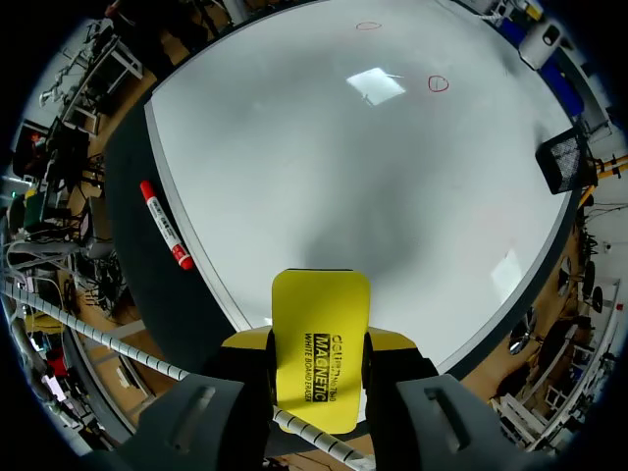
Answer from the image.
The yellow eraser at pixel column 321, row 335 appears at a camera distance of 89 millimeters.
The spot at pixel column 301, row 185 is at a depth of 179 millimeters.
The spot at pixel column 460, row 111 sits 169 millimeters from the camera.
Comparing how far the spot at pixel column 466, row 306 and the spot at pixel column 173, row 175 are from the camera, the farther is the spot at pixel column 173, row 175.
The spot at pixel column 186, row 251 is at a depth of 186 millimeters.
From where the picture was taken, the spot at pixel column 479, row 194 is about 166 millimeters away.
